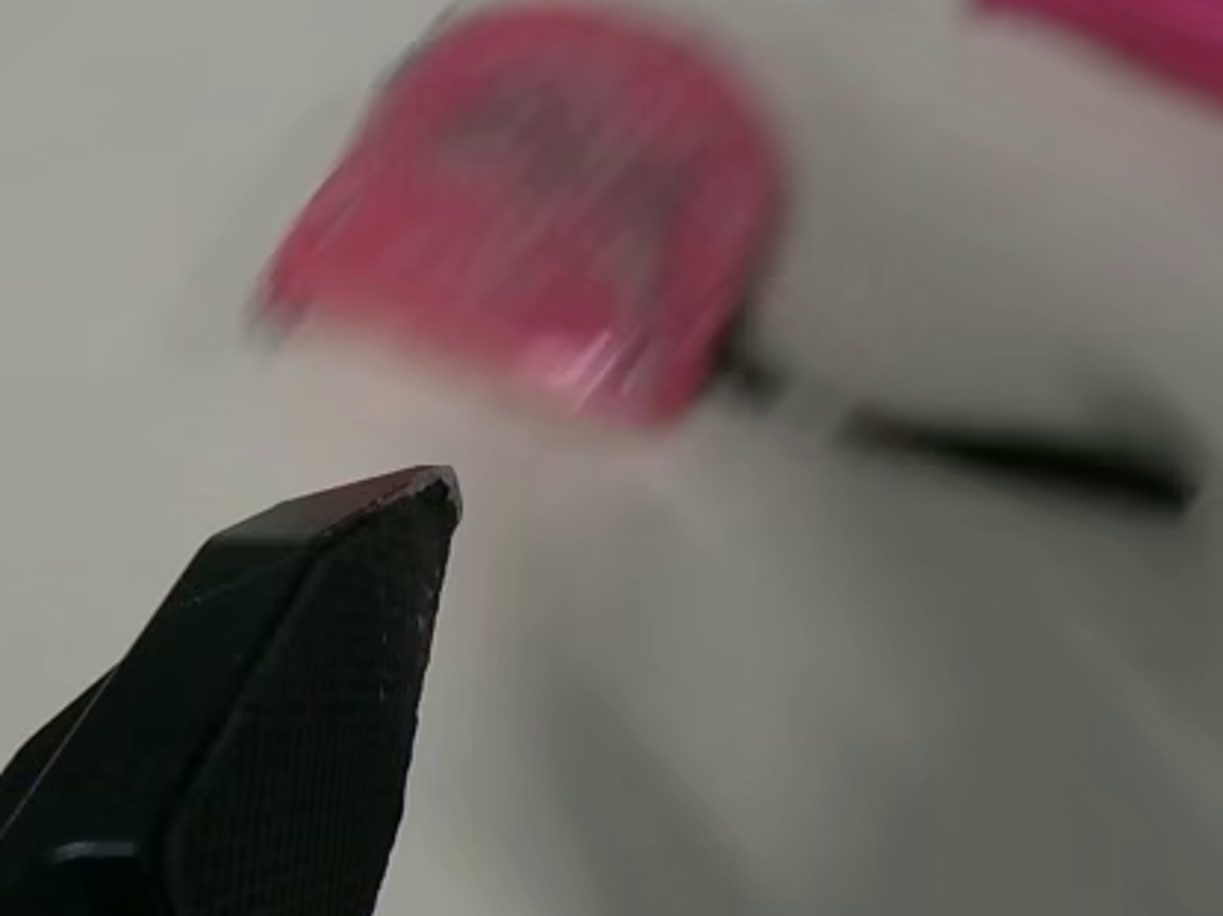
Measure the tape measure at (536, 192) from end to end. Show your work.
Actual span ≈ 5.5 cm
Opposite edges: (483, 374), (593, 1)
Span in pixels = √((593 − 483)² + (374 − 1)²) = 389 px
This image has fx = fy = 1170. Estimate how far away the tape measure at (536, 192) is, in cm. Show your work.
Distance = focal length × actual span / span in pixels = 1170 × 5.5 / 389 = 16.5 cm
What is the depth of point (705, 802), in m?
0.135
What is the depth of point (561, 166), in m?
0.153
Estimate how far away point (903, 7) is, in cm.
17.8
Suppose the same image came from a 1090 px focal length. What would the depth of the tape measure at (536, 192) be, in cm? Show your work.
Distance = focal length × actual span / span in pixels = 1090 × 5.5 / 389 = 15.4 cm
